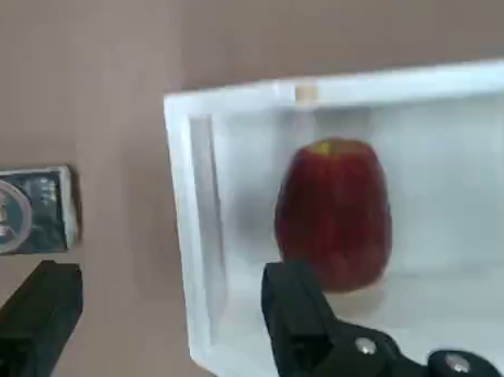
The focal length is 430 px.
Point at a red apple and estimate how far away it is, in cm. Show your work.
Pixel: (332, 214)
Edges: (333, 138), (333, 290)
Apparent span = 290 − 138 = 152 px
Actual span ≈ 8.4 cm
Distance from the camera = focal length × actual span ÷ apparent span = 430 × 8.4 ÷ 152 = 23.8 cm
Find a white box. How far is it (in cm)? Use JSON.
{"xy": [458, 134], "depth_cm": 28.5}
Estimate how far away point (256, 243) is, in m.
0.29
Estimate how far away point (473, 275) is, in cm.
28.4
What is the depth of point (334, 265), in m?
0.22
